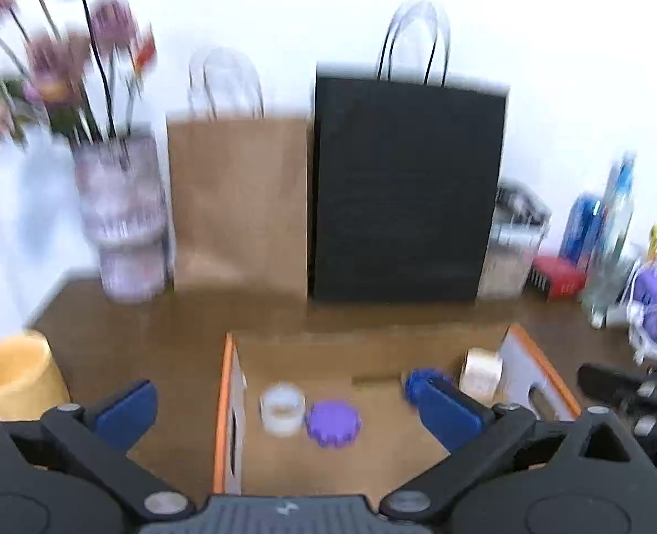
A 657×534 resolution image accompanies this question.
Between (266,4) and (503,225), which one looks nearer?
(266,4)

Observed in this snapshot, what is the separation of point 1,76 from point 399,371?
0.645m

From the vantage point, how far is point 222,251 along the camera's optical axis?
601 mm

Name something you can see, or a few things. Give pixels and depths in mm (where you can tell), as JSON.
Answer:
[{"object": "white ring", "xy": [283, 407]}, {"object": "black paper bag", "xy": [405, 192], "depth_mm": 543}, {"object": "purple toothed cap", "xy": [333, 424], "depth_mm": 381}, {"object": "brown paper bag", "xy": [238, 203], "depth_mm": 576}, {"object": "open cardboard box", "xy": [231, 398], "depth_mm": 347}, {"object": "yellow mug", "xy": [13, 379]}]

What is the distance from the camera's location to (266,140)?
546 millimetres

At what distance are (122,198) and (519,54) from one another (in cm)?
64.4

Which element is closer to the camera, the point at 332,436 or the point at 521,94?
the point at 332,436

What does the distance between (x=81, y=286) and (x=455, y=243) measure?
60.2 centimetres

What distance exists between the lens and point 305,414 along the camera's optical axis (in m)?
0.410

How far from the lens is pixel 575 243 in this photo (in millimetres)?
692

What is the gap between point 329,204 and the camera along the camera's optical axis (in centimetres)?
54.5

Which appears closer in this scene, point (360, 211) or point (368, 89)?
point (368, 89)

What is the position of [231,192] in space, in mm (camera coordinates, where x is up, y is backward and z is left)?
(106, -572, 136)

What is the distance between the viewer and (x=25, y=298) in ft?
2.249

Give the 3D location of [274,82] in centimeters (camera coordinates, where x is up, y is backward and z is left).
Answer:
(26.9, -56.0, 7.4)

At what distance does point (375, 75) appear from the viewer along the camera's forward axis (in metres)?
0.482

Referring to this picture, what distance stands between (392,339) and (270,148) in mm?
302

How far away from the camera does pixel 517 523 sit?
0.050 metres
